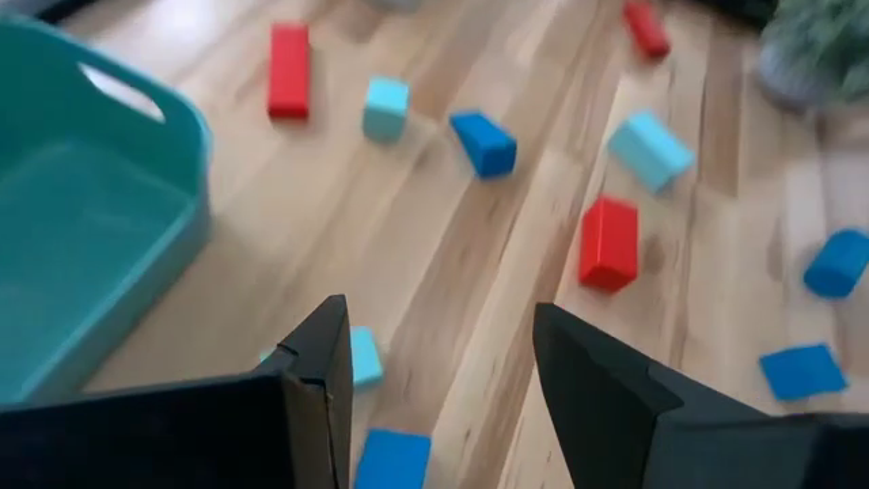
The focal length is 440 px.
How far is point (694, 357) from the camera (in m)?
0.31
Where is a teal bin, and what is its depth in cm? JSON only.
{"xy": [103, 190], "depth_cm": 26.7}
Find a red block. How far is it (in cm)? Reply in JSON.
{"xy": [611, 224], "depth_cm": 30.8}
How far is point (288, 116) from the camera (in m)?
0.32
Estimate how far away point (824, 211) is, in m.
0.41
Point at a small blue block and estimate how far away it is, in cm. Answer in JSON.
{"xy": [801, 368], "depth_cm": 29.4}
